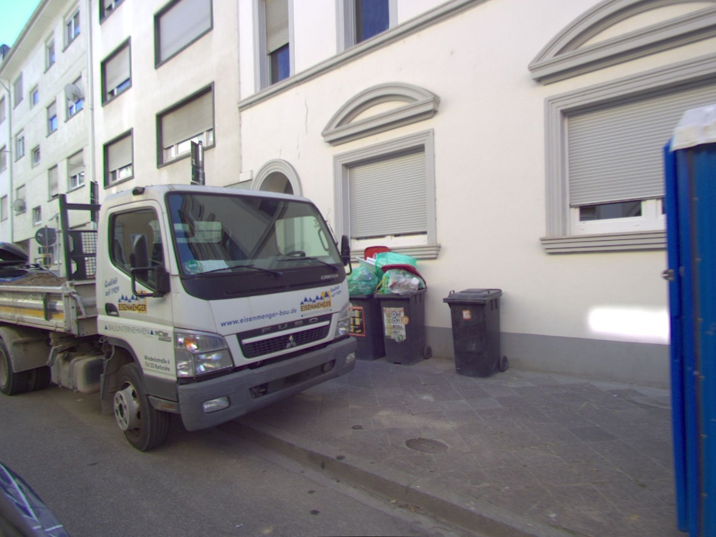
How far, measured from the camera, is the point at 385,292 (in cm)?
632

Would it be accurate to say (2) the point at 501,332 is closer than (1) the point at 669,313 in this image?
No

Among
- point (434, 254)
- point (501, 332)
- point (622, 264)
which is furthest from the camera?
point (434, 254)

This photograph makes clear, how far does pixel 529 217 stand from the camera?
5634mm

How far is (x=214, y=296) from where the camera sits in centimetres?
335

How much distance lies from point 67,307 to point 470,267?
15.5 ft

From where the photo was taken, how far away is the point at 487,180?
6001mm

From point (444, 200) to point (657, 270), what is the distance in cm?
282

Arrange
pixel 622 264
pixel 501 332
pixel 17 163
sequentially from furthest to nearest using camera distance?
pixel 17 163, pixel 501 332, pixel 622 264

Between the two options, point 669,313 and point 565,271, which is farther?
point 565,271

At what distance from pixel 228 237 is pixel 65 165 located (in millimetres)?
17429

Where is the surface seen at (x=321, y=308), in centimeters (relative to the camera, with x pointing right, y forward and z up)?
(-33, 418, -36)

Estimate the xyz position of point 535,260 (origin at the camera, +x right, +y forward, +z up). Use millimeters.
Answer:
(2244, 5577, 97)

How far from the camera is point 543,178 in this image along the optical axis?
549 centimetres

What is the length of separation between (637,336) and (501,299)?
1550 mm

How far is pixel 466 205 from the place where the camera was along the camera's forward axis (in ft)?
20.4

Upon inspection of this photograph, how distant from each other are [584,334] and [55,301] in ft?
18.7

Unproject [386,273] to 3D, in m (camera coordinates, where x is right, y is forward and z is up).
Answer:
(0.41, 6.40, -0.06)

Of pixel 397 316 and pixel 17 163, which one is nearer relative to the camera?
pixel 397 316

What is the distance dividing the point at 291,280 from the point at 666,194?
419 centimetres

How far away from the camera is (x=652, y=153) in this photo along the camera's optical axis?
15.9 feet

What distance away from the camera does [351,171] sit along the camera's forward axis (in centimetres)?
801

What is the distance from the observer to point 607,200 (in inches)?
209
